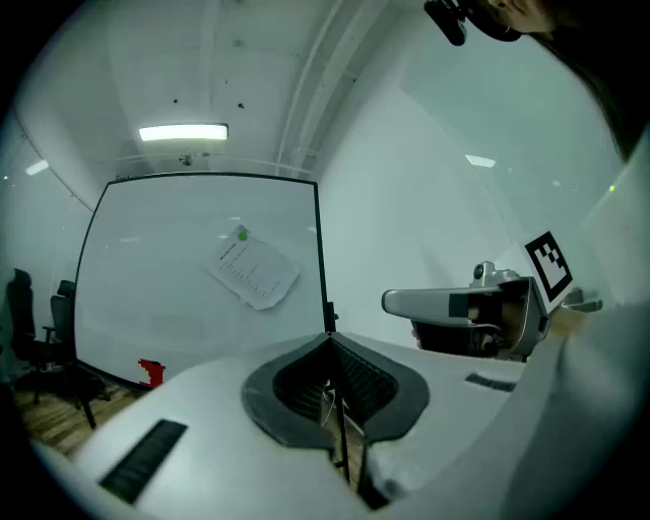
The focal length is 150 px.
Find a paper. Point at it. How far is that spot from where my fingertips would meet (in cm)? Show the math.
Where the fingertips would meet: pixel (336, 329), depth: about 11.0 cm
Paper: pixel (254, 270), depth: about 51.2 cm
Ahead = object depth - fingertip depth = 51.2 - 11.0 = 40.2 cm
Right of the fingertips: about -26.2 cm
Down from the fingertips: about -1.4 cm
Distance = sqrt(ahead^2 + right^2 + down^2) = sqrt(40.2^2 + (-26.2)^2 + (-1.4)^2) = 48.0 cm
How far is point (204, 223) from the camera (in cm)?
49.3
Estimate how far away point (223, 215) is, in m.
0.53
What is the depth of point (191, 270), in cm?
43.4
